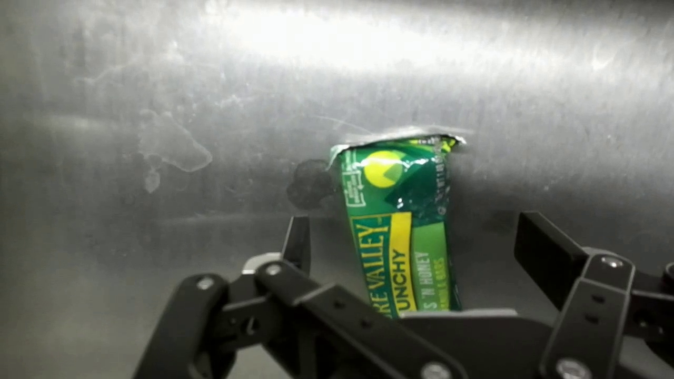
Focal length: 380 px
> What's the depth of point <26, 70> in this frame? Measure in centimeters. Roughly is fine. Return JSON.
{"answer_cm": 16}
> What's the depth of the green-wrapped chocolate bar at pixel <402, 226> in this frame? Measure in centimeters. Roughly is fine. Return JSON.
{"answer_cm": 15}
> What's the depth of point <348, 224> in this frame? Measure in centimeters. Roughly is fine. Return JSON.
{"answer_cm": 18}
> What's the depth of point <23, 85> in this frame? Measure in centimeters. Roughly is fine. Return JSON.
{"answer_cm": 16}
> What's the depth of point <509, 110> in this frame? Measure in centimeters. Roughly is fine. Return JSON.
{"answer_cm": 16}
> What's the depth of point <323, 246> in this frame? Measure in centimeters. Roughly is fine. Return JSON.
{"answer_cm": 18}
